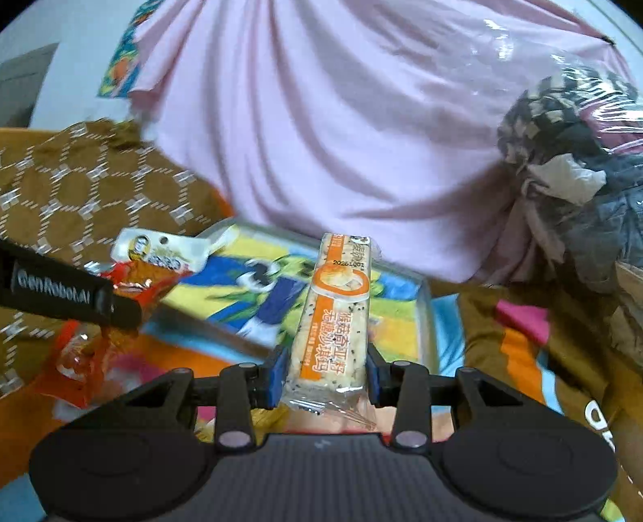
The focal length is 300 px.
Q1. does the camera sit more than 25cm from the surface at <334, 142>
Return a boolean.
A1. true

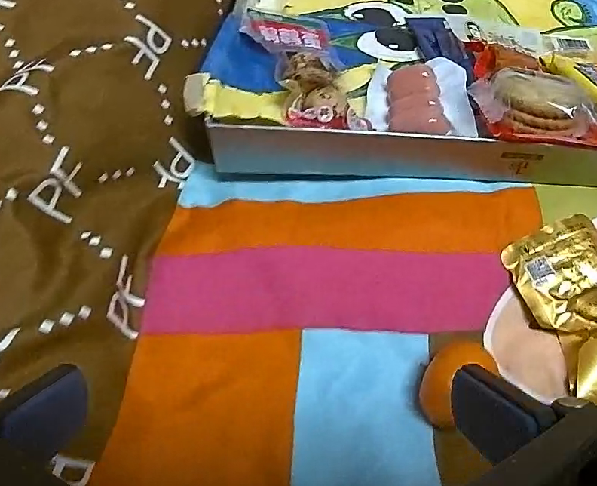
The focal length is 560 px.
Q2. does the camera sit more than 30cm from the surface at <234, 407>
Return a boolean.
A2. false

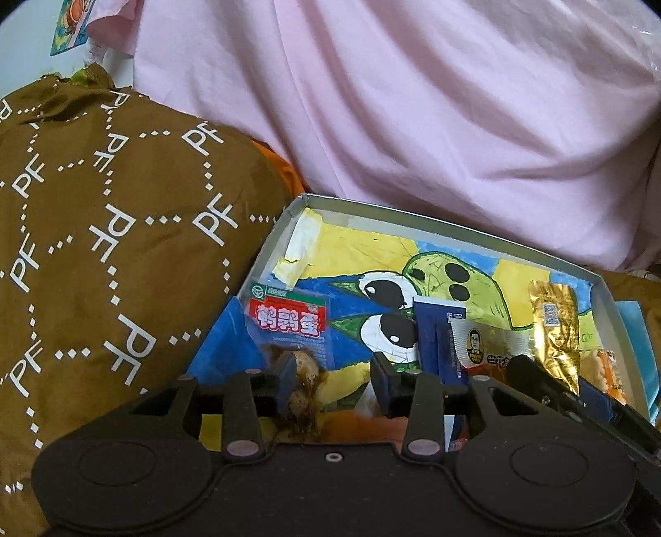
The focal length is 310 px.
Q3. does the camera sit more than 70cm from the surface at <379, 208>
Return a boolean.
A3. false

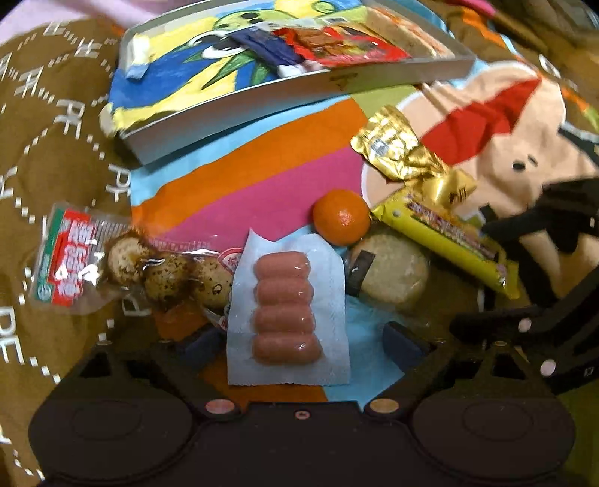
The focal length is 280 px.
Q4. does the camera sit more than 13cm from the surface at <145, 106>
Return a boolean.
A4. true

